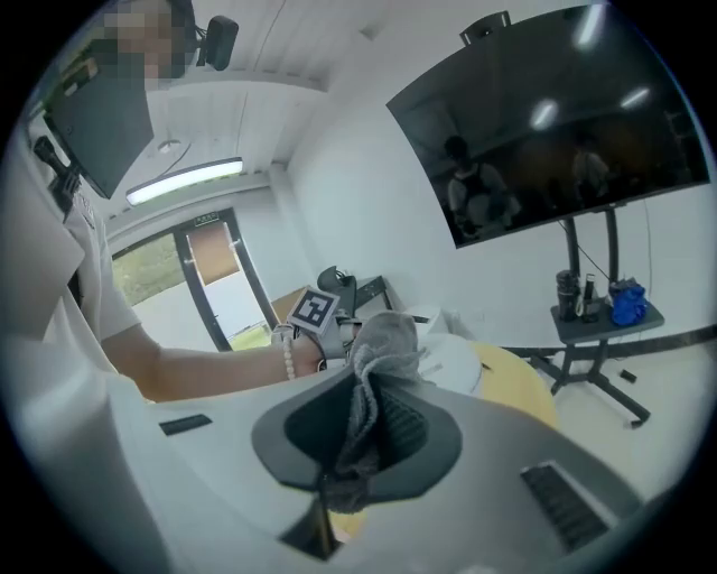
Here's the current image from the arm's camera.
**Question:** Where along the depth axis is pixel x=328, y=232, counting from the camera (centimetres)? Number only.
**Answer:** 185

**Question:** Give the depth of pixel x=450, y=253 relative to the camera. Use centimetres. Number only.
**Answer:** 104

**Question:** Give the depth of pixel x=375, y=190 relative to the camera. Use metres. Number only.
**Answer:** 1.23

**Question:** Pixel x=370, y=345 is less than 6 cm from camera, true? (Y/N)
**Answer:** N

